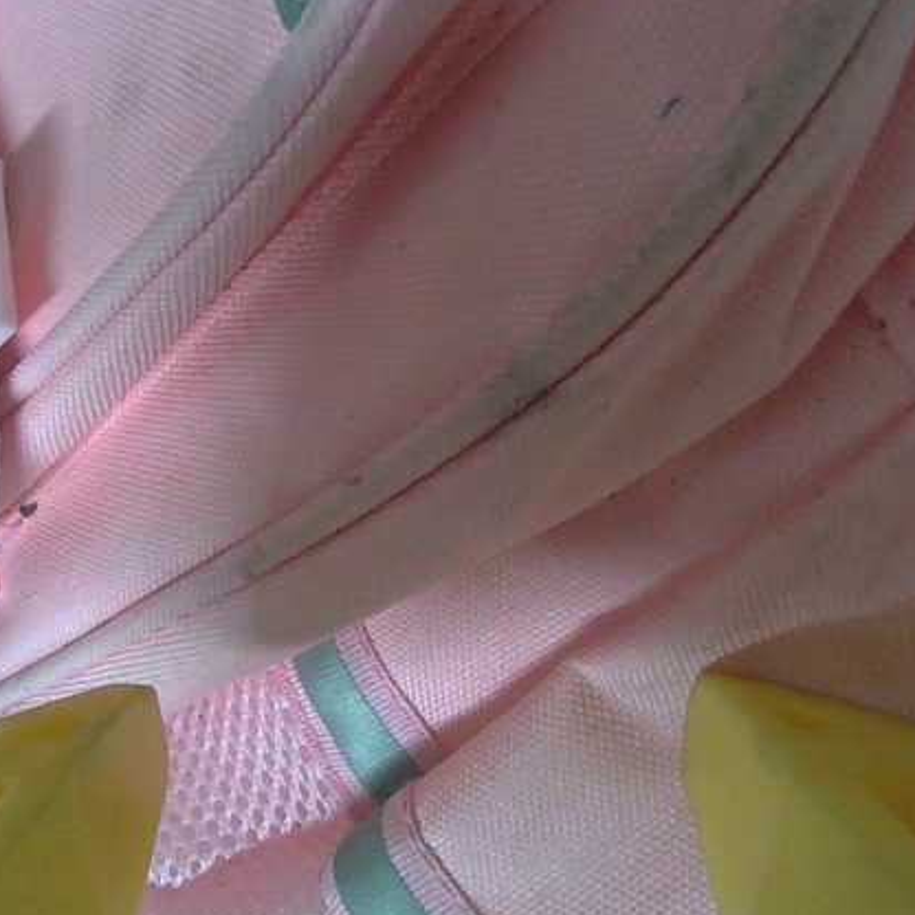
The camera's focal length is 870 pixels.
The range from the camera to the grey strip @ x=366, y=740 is 11 centimeters.
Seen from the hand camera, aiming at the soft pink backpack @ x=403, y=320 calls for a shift up.
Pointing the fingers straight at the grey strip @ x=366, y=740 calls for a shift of 1 centimeter left and 1 centimeter down.
